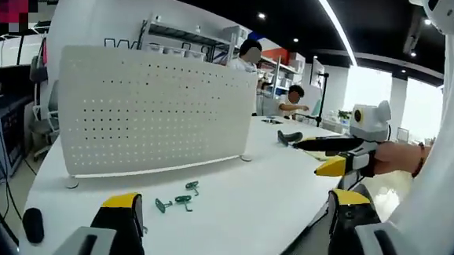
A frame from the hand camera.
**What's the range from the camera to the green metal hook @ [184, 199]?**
It's 0.378 meters away.

